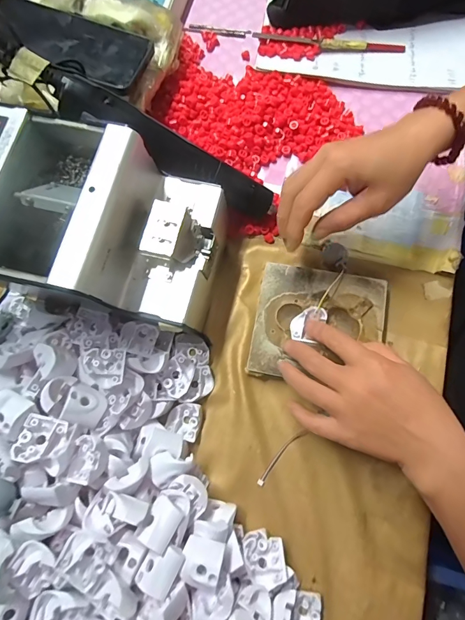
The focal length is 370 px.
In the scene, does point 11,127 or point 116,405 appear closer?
point 11,127

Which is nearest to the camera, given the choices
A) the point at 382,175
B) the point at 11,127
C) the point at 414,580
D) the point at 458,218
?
the point at 382,175

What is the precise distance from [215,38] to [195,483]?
1.663 feet

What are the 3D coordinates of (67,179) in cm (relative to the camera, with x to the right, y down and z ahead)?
(-14.1, -11.3, 32.0)

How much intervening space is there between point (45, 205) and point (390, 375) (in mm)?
281

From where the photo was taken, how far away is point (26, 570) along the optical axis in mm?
281

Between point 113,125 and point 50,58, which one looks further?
point 50,58

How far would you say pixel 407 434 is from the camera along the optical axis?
259 millimetres

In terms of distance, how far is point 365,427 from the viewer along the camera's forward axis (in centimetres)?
26.9

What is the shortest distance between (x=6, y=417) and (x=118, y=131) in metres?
0.231

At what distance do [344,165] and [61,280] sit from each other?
8.01 inches

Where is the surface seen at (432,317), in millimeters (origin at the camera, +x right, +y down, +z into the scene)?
(197, 6, 355)

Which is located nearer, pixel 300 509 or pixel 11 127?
pixel 11 127

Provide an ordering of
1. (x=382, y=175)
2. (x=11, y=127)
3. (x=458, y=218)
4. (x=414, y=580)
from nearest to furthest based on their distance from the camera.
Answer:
(x=382, y=175), (x=11, y=127), (x=414, y=580), (x=458, y=218)

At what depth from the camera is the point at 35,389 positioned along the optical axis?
1.077 ft

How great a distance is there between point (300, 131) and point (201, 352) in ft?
0.855

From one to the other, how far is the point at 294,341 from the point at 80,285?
178 mm

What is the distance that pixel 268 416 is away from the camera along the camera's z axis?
356mm

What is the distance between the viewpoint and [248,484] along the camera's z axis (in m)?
0.345

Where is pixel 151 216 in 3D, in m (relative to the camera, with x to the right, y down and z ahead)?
(-0.063, -0.075, 0.292)

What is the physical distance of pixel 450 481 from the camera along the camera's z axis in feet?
0.821

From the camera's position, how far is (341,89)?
0.409 m

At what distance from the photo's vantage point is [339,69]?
16.02 inches
